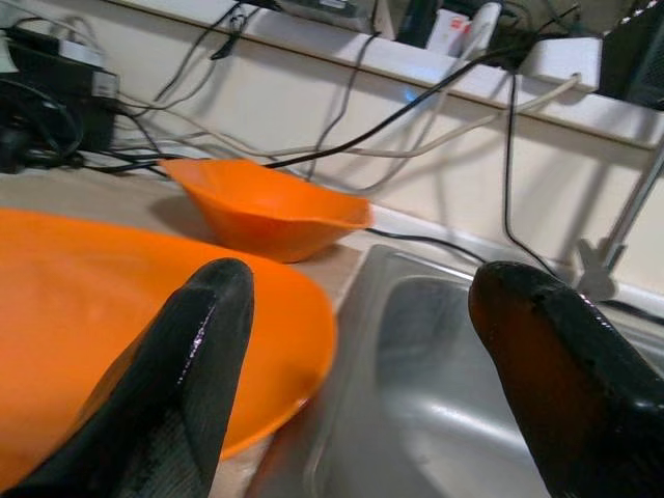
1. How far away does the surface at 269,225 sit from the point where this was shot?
about 12 inches
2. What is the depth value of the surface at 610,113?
about 19 inches
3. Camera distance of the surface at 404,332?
about 18 inches
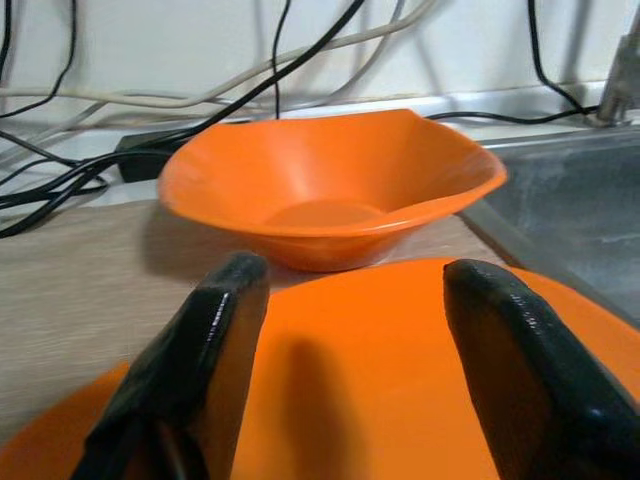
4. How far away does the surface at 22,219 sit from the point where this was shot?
about 12 inches
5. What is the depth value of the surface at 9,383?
about 7 inches
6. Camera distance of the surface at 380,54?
about 17 inches
